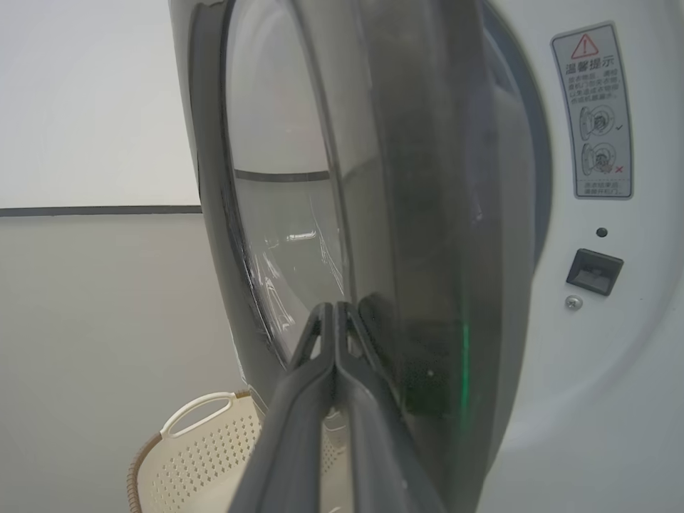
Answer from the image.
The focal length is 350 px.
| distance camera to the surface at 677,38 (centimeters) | 12.4 |
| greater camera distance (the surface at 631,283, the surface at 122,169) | surface at 122,169 |
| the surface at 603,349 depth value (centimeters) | 18.5 |
